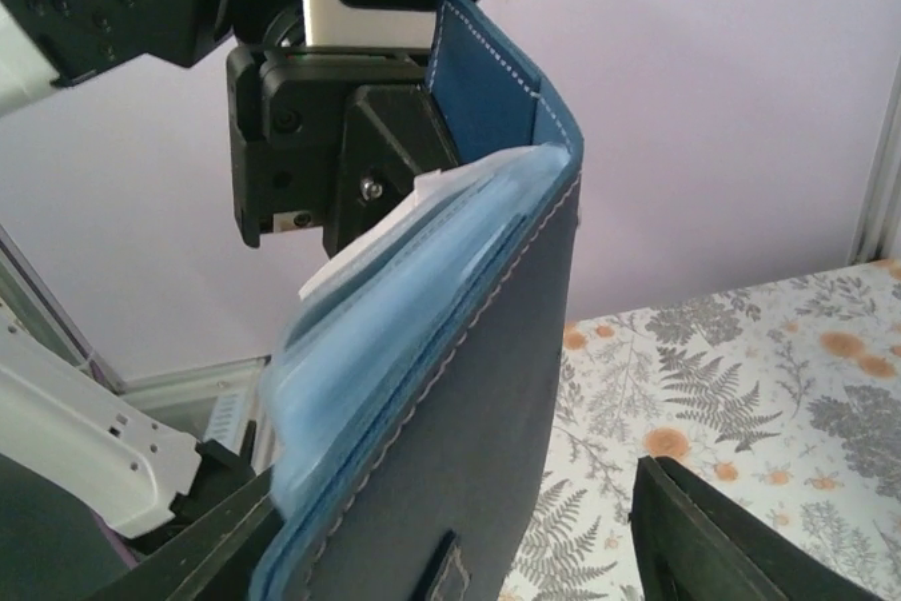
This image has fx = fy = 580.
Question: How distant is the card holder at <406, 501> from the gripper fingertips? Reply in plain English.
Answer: From the end effector fingertips to the card holder at <406, 501> it is 2.5 centimeters.

